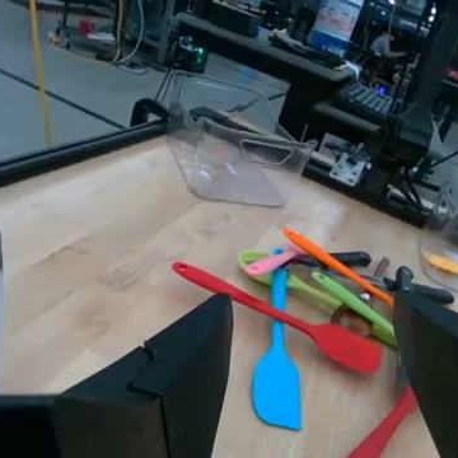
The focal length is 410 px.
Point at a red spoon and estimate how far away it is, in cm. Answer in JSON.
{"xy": [351, 350], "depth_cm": 36.7}
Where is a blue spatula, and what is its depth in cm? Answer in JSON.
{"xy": [275, 383], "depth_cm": 32.5}
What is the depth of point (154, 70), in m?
4.588
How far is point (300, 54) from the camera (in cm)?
109.1
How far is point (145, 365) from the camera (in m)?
0.067
